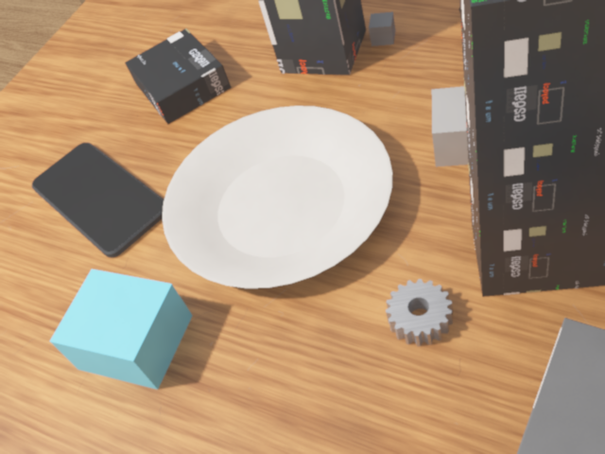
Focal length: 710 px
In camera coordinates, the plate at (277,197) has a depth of fifty-nine centimetres.
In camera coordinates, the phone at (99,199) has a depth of sixty-three centimetres.
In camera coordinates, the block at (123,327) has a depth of forty-nine centimetres.
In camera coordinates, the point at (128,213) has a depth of sixty-one centimetres.
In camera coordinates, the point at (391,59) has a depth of sixty-seven centimetres.
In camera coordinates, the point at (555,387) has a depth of thirty-six centimetres.
